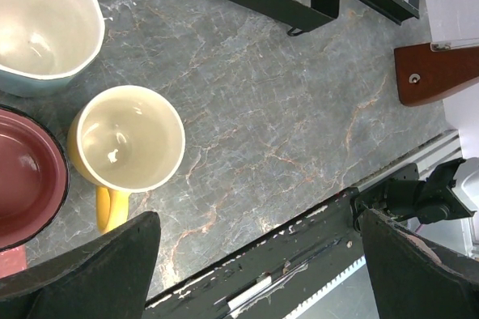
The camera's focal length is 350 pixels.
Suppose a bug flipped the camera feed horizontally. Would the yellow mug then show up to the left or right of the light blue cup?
left
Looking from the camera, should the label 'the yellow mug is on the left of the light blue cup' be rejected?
yes
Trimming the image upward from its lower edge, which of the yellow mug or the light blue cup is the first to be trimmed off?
the yellow mug
